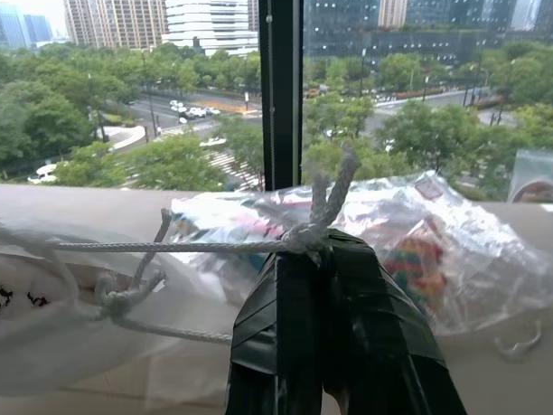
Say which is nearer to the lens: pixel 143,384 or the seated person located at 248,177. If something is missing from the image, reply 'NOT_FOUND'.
NOT_FOUND

I need to know: is pixel 320,129 over 400 mm from the camera?
Yes.

Tell me the distance between pixel 445,261 and pixel 293,38. (in mm)
545

So how far is the knot located at 305,234 from pixel 512,365? (in mm)
If something is missing from the image, reply 'NOT_FOUND'.
293

